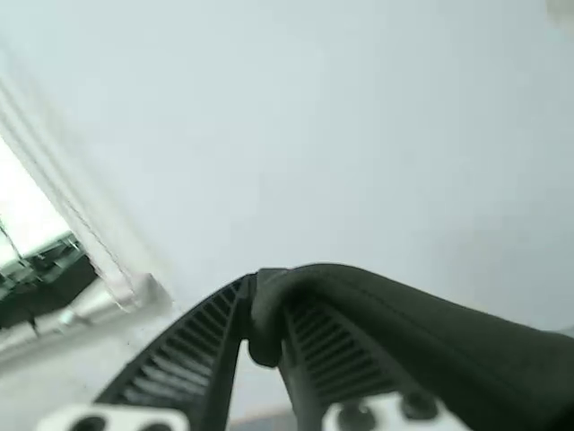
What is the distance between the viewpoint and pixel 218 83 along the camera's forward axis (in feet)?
1.475

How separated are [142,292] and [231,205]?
0.190 metres

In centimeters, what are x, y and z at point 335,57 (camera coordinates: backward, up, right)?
(-43.1, 16.8, 5.3)

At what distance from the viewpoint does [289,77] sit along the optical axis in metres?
0.441

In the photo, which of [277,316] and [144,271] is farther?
[144,271]

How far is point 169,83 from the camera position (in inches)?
17.86

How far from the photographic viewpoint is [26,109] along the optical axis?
48.3 cm

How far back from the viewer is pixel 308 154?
472 millimetres

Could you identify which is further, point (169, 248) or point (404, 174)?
point (169, 248)

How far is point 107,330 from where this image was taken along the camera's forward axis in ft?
1.981

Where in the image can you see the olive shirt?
(430, 337)

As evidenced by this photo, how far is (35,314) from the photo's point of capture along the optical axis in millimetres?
609

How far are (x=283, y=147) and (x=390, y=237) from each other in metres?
0.172

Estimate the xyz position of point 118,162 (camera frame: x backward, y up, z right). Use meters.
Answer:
(-0.495, 0.065, -0.203)

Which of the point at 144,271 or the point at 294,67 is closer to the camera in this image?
the point at 294,67

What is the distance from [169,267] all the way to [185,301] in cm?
5.6

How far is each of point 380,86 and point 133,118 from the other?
28.3 centimetres

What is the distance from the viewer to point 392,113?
44.9 centimetres
